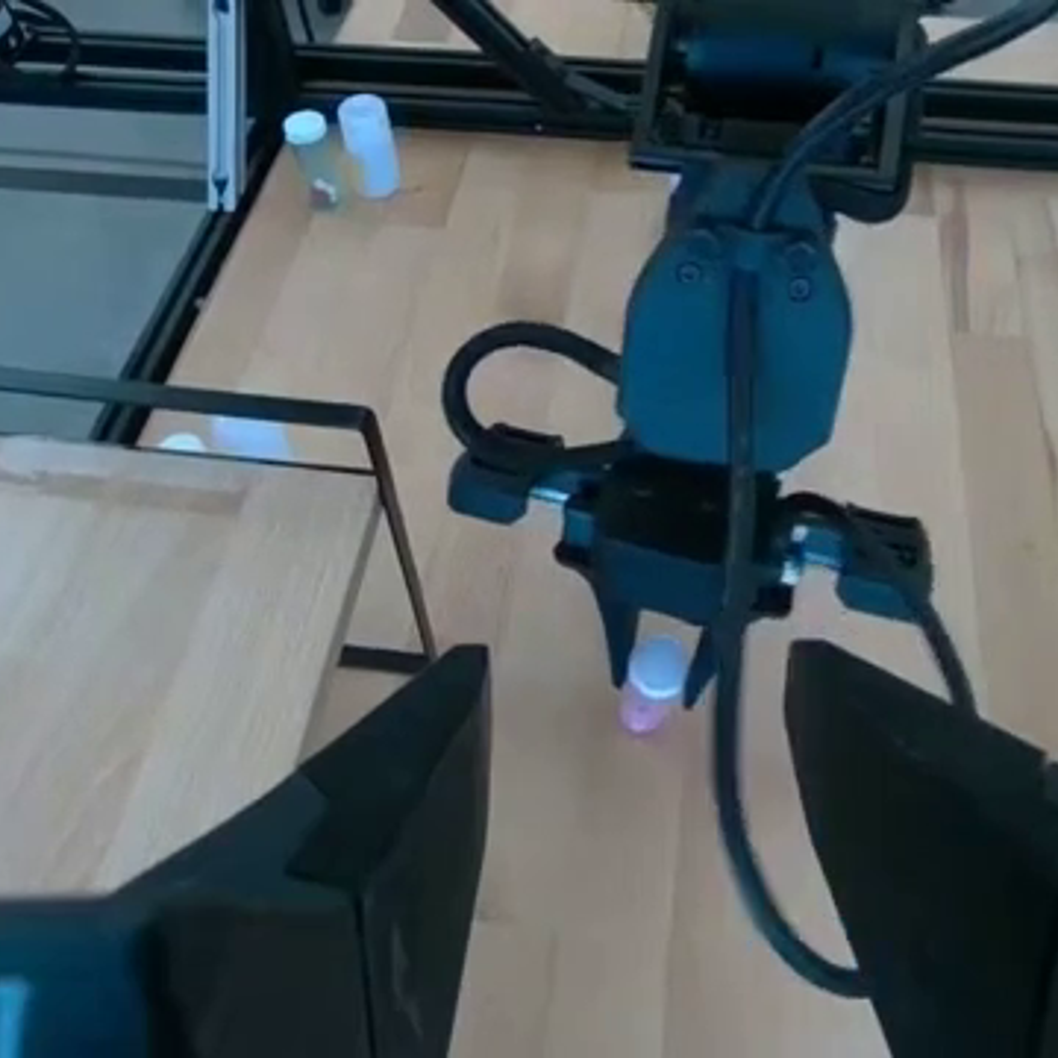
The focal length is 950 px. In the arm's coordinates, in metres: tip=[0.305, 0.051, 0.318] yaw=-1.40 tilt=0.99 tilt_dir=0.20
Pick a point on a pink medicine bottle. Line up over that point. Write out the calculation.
Pink medicine bottle: at (650, 697)
Going straight down, the gripper lands at: (620, 1052)
Offset right in the image ≈ 0.017 m
Offset up in the image ≈ 0.129 m
Image right, in the arm's axes = (cos(yaw), sin(yaw)) = (cos(-1.40), sin(-1.40)) = (0.170, -0.985)
Image up, in the arm's axes = (-sin(yaw), cos(yaw)) = (0.985, 0.170)
Move = offset right × image right + offset up × image up = 0.017 × (0.170, -0.985) + 0.129 × (0.985, 0.170) = (0.130, 0.005) m
Goal = tip + move = (0.305, 0.051) + (0.130, 0.005) = (0.435, 0.056) m
Length of the move = √(0.130² + 0.005²) = 0.130 m
Lined up to begin with (within 0.02 m)? 0.130 ≥ 0.02, so no
